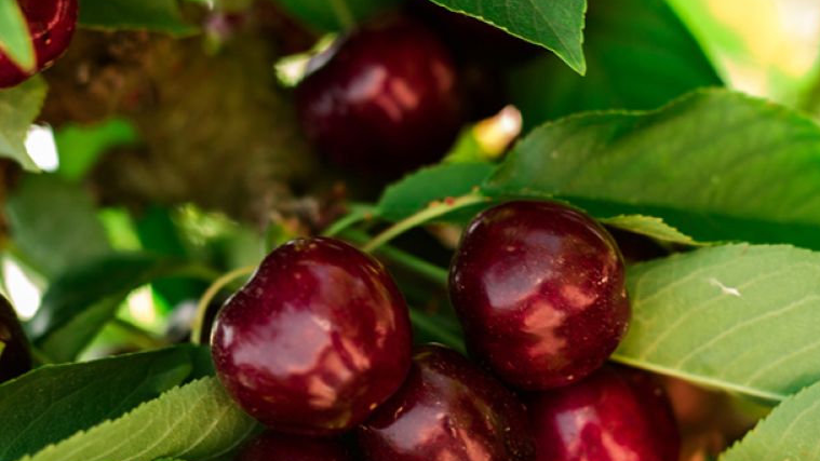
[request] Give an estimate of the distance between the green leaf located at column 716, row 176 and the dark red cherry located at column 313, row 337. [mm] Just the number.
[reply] 70
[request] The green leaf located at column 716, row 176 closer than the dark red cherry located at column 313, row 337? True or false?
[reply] false
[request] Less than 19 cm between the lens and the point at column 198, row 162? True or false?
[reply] false
